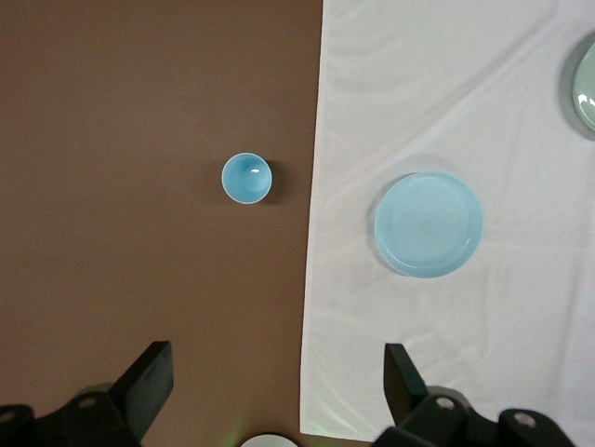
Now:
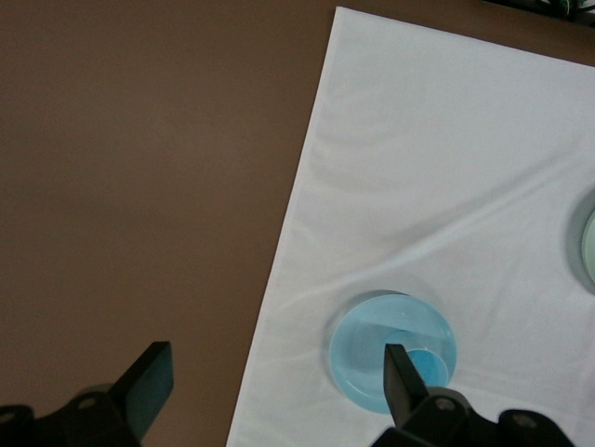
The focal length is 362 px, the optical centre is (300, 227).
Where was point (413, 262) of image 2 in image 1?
[430, 144]
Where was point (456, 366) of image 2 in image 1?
[484, 227]
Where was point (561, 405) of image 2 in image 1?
[579, 242]
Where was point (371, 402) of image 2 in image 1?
[418, 272]
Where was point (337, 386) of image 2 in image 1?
[387, 265]
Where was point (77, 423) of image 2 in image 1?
on the gripper
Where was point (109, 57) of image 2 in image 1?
[141, 21]
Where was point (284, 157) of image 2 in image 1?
[305, 76]
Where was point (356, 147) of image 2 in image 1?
[364, 54]
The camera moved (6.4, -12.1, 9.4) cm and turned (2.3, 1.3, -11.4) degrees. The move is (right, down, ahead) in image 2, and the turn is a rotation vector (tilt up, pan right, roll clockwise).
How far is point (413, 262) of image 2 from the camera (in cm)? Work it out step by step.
Same point in image 1: (430, 144)
Lens distortion: small
Corrected for the turn = (430, 144) rotated by (-2.3, -1.3, 11.4) degrees = (432, 186)
Shift in y = 186 − 262 = -76 px
Pixels from centre = 186 − 227 = -41 px
Depth = (focal length × move down − pixels from centre × move ahead) / shift = (362 × (-12.1) − (-41) × 9.4) / (-76) = (-4380.2 − (-385.4)) / (-76) = -3994.8 / (-76) = 52.6 cm
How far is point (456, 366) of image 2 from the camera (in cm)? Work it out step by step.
Same point in image 1: (484, 227)
Lens distortion: small
Corrected for the turn = (484, 227) rotated by (-2.3, -1.3, 11.4) degrees = (469, 277)
Shift in y = 277 − 366 = -89 px
Pixels from centre = 277 − 227 = 50 px
Depth = (focal length × move down − pixels from centre × move ahead) / shift = (362 × (-12.1) − 50 × 9.4) / (-89) = (-4380.2 − 470) / (-89) = -4850.2 / (-89) = 54.5 cm
